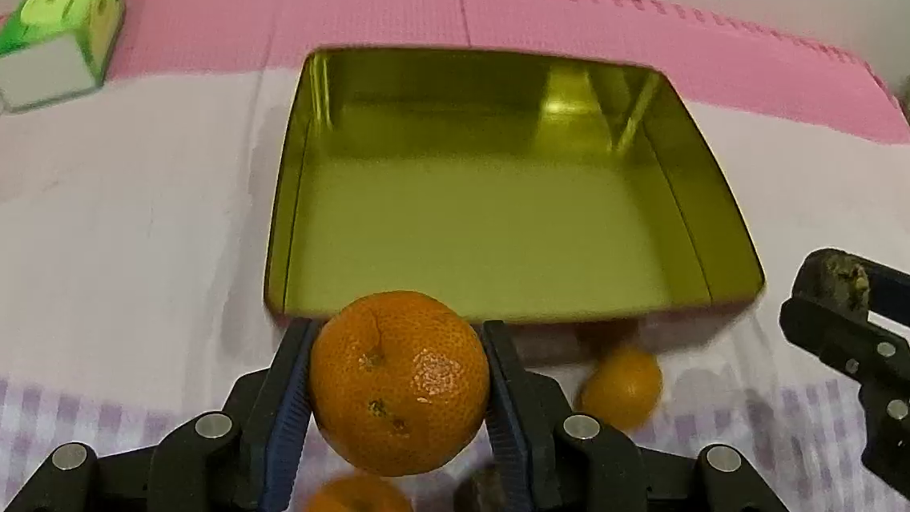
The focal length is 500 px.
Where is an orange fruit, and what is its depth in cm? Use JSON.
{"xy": [399, 375], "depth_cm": 8.8}
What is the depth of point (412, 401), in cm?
8.6
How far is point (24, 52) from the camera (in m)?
0.284
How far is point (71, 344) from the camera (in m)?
0.210
